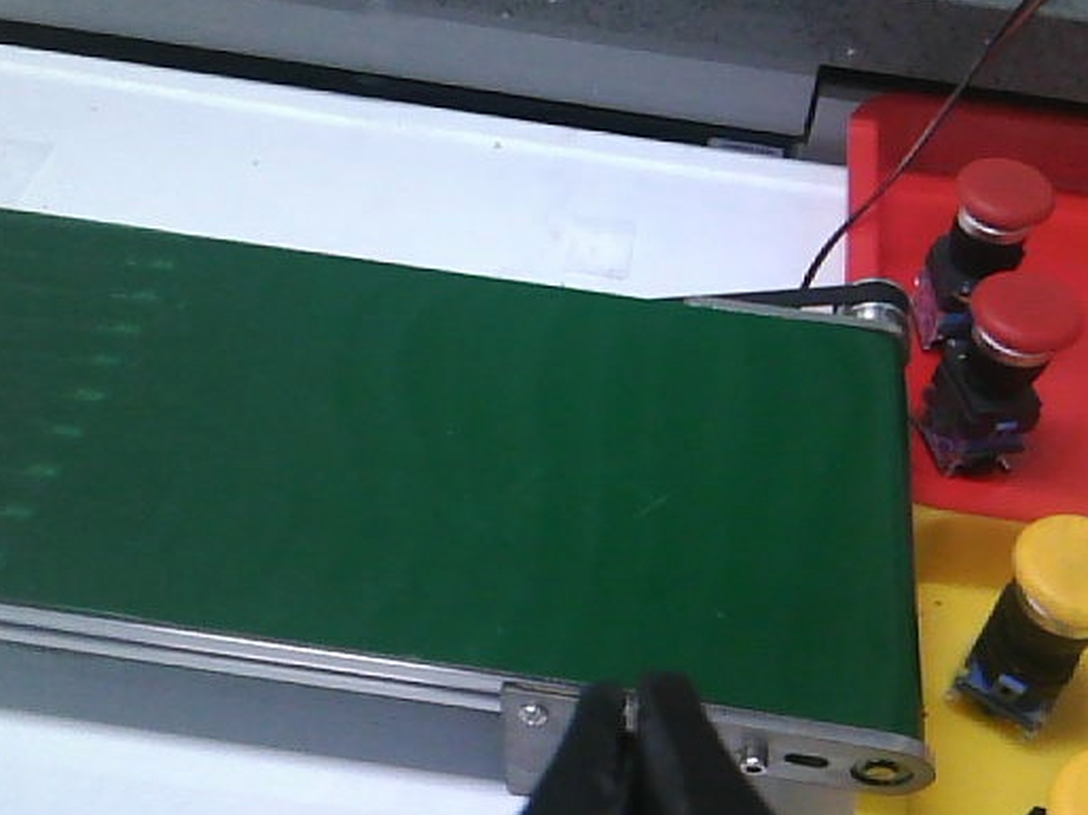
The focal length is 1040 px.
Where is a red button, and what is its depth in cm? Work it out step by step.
Location: (1006, 193)
Edges: (959, 195), (1053, 195)
Apparent size = 1053 - 959 = 94 px
Actual size ~ 3.4 cm
Depth = focal length * actual size / apparent size = 1040 * 3.4 / 94 = 37.6 cm
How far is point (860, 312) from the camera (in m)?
0.366
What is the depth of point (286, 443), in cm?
31.2
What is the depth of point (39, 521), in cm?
29.0
